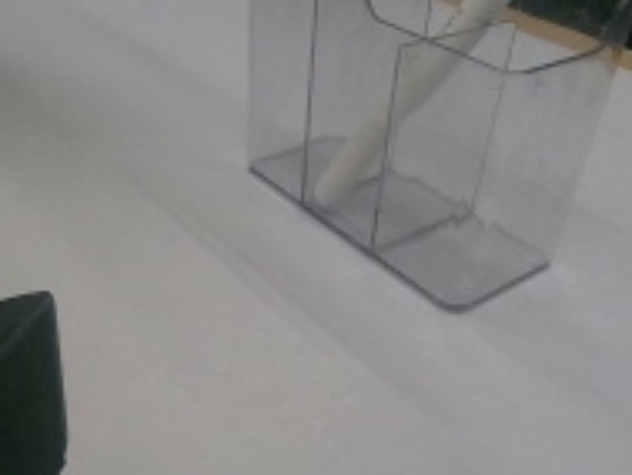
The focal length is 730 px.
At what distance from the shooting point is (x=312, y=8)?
25.5 centimetres

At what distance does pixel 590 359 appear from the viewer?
23.8 cm

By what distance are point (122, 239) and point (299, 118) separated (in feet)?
0.266

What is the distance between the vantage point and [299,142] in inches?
11.23

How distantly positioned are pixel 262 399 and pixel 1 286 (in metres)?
0.101

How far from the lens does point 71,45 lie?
1.412ft

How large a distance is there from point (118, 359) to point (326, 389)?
6.3 cm

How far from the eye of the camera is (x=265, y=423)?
0.201 metres

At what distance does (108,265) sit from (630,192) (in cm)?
23.5

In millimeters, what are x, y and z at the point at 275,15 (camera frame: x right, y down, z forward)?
(-15, -81, 271)

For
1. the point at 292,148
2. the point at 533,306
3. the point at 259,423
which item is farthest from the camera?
the point at 292,148

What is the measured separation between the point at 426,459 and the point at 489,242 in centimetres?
8.0

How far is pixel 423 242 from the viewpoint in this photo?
25.0cm

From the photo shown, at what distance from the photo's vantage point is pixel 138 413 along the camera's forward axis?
0.200 meters

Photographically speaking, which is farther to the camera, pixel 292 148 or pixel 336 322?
pixel 292 148

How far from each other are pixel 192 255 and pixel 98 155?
8.7 cm

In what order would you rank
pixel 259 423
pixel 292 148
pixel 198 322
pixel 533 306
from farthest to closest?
pixel 292 148
pixel 533 306
pixel 198 322
pixel 259 423

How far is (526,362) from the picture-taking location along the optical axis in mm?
234

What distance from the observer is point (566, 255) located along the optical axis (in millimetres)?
290

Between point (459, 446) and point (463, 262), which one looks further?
point (463, 262)

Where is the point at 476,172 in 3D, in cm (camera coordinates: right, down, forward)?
(4.8, -1.9, 22.2)

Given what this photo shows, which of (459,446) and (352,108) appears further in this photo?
(352,108)

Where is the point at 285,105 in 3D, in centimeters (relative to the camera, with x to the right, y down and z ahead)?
(-1.2, -5.1, 28.4)
